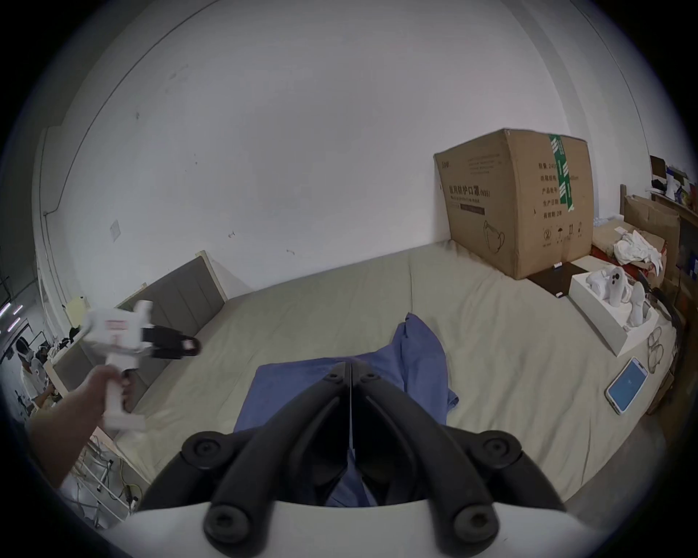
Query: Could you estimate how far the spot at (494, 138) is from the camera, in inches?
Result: 17.0 inches
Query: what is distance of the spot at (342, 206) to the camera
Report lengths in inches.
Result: 41.7 inches
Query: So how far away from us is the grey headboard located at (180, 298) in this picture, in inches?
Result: 34.2 inches
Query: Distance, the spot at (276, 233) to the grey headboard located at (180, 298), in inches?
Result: 26.0 inches
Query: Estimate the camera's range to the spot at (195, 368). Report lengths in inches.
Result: 23.5 inches
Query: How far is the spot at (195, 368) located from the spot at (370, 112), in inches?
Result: 56.1 inches
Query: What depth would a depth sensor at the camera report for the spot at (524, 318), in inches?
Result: 15.8 inches
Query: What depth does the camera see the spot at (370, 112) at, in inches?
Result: 33.3 inches
